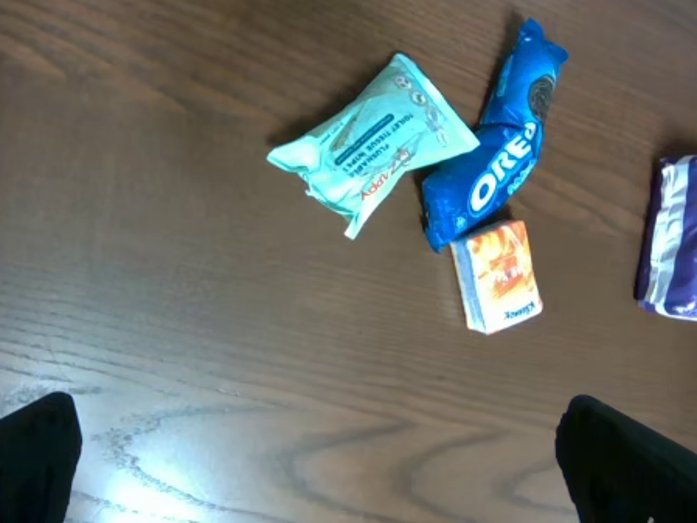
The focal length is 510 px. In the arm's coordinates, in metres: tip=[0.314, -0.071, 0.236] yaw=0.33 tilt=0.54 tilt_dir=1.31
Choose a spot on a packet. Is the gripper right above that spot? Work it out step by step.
Packet: pixel (399, 129)
Where the gripper would land: (192, 290)
Offset right in the image ≈ 0.122 m
Offset up in the image ≈ 0.104 m
Image right, in the arm's axes = (cos(yaw), sin(yaw)) = (cos(0.33), sin(0.33)) = (0.946, 0.324)
Image up, in the arm's axes = (-sin(yaw), cos(yaw)) = (-0.324, 0.946)
Move = offset right × image right + offset up × image up = 0.122 × (0.946, 0.324) + 0.104 × (-0.324, 0.946) = (0.082, 0.138) m
Target = tip + move = (0.314, -0.071) + (0.082, 0.138) = (0.396, 0.067) m
Distance to move = √(0.082² + 0.138²) = 0.161 m
Lined up (within 0.02 m)? 0.161 ≥ 0.02, so no
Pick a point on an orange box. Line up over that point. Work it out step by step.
Orange box: pixel (500, 292)
Where the gripper would land: (192, 290)
Offset right in the image ≈ 0.214 m
Offset up in the image ≈ -0.002 m
Image right, in the arm's axes = (cos(yaw), sin(yaw)) = (cos(0.33), sin(0.33)) = (0.946, 0.324)
Image up, in the arm's axes = (-sin(yaw), cos(yaw)) = (-0.324, 0.946)
Move = offset right × image right + offset up × image up = 0.214 × (0.946, 0.324) + (-0.002) × (-0.324, 0.946) = (0.203, 0.067) m
Target = tip + move = (0.314, -0.071) + (0.203, 0.067) = (0.517, -0.004) m
Distance to move = √(0.203² + 0.067²) = 0.214 m
Lined up to begin with (within 0.02 m)? 0.214 ≥ 0.02, so no
